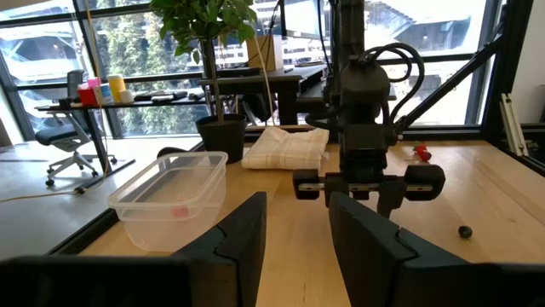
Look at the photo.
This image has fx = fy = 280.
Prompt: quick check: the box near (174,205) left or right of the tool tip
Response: left

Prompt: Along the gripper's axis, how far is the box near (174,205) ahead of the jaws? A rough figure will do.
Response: around 19 cm

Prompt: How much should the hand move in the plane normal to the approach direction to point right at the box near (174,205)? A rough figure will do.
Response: left by 13 cm, down by 11 cm

